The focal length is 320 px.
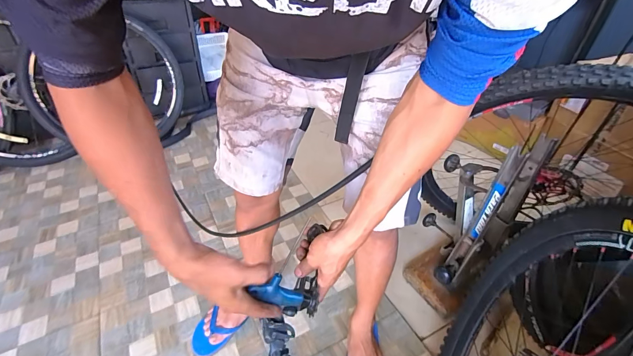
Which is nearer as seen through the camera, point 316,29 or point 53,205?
point 316,29

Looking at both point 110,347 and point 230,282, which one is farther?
point 110,347

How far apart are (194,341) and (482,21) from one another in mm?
970

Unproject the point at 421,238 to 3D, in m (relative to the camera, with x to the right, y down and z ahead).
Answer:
(0.387, 0.225, 1.198)

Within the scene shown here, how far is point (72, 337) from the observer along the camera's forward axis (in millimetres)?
901

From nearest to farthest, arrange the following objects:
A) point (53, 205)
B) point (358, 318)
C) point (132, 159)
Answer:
point (132, 159) < point (358, 318) < point (53, 205)

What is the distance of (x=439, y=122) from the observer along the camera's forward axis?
0.37m

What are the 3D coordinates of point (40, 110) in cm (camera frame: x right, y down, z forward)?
(-117.4, -28.5, 137.4)

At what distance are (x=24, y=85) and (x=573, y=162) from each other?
2.24 meters

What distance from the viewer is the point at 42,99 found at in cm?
137.6

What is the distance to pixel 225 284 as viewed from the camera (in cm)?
37.6

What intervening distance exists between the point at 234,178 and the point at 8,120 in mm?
1420

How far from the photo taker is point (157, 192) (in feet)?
1.23

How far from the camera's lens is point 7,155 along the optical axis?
141.2cm

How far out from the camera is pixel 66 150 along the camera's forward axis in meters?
1.55

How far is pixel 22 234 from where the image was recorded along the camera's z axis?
3.933 feet

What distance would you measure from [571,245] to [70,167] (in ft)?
6.04

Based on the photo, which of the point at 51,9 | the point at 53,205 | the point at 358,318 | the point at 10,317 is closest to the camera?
the point at 51,9

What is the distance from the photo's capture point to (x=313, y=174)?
1685mm

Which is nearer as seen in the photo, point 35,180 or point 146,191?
point 146,191

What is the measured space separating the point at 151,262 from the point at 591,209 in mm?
1168

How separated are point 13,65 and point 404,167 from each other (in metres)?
1.73

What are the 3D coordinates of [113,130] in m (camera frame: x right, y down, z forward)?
(-0.216, -0.051, 0.345)
